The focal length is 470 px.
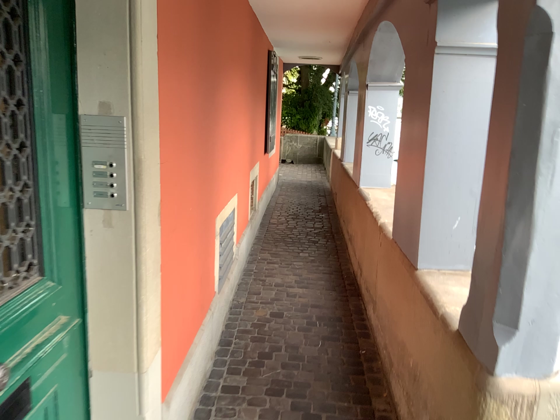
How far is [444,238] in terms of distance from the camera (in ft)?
6.76

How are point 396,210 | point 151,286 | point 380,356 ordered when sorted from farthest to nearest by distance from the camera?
point 380,356 → point 396,210 → point 151,286

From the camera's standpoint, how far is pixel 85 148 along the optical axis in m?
1.40

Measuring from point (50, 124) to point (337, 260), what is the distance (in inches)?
138

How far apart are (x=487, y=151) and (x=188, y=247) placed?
123 centimetres

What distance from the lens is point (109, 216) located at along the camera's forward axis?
1434 millimetres

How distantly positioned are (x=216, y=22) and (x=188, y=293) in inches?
55.4

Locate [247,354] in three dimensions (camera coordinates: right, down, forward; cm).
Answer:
(-16, 83, 270)

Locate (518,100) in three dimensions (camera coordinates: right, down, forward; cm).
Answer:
(61, -27, 117)

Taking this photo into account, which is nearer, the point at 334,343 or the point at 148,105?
the point at 148,105

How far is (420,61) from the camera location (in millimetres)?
2051

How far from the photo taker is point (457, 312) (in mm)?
1558

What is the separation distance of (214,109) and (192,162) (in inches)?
22.4

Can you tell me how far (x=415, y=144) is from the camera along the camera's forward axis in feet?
6.95

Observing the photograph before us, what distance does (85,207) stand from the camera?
1.43 meters

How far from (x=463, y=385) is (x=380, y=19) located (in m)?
2.91

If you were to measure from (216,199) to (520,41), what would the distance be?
1857mm

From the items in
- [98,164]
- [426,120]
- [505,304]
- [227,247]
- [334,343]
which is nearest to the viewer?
[505,304]

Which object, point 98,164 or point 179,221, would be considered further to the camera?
point 179,221

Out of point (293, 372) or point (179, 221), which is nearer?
point (179, 221)

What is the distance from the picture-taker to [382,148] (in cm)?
416

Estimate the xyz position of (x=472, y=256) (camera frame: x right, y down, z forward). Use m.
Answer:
(0.86, 0.20, 2.03)

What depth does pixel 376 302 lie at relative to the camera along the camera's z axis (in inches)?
116
